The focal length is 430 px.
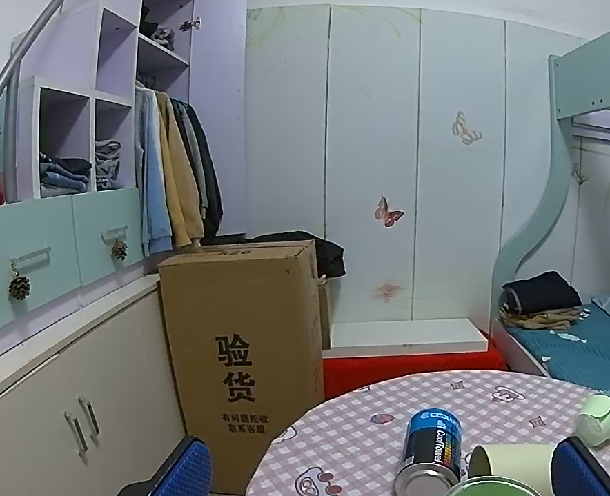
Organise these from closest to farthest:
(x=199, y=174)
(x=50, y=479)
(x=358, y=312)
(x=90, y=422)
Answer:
(x=50, y=479)
(x=90, y=422)
(x=199, y=174)
(x=358, y=312)

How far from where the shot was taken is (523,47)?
5.427ft

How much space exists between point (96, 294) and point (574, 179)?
198.6 centimetres

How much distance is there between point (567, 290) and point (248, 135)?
1.54m

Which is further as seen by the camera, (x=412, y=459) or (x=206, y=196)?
(x=206, y=196)

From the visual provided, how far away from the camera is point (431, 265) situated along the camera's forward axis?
186.7cm

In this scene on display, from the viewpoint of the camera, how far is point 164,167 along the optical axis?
1.37 metres

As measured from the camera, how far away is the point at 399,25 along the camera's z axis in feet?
5.63

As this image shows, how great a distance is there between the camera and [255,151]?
187.0cm

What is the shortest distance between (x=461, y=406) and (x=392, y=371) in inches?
40.04

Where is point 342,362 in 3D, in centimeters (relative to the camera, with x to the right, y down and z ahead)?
(13.9, 43.2, 157.3)

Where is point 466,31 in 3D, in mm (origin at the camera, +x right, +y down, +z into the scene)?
(679, -1027, 1681)

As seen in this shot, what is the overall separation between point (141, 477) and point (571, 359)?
145.3cm

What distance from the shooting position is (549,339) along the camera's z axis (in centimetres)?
142.6

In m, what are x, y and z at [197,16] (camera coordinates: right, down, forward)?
(-0.523, -1.061, 1.702)

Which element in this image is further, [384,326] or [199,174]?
[384,326]

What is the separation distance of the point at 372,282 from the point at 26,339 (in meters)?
1.46

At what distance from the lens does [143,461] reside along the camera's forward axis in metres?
1.03

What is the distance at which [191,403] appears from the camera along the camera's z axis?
1299 mm

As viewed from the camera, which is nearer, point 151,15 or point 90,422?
point 90,422

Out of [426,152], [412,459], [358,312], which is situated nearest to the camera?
[412,459]

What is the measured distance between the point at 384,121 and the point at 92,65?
1210 millimetres

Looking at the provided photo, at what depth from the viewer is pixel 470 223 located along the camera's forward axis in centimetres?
181.7
